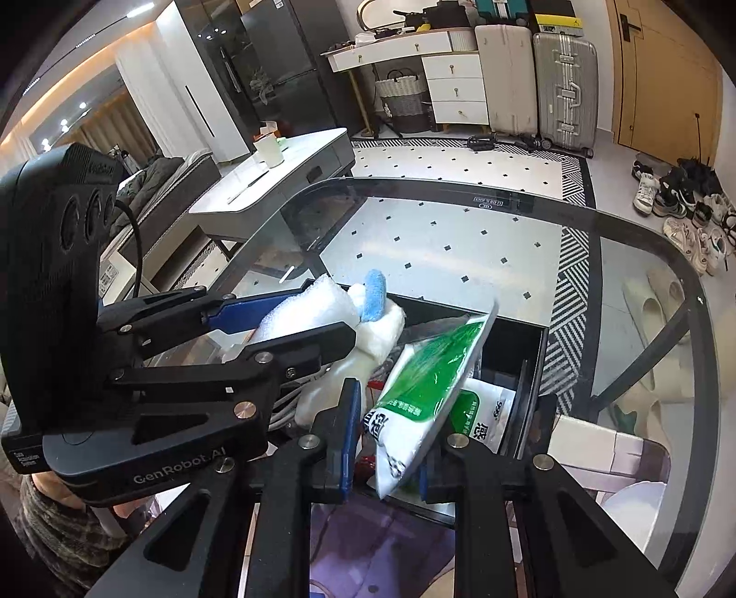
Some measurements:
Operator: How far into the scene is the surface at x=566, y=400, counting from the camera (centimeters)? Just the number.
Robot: 54.5
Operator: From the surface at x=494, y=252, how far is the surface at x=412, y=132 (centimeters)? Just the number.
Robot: 134.5
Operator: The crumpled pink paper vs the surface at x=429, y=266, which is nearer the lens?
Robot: Can't see any crumpled pink paper.
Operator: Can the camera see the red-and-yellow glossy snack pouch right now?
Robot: No.
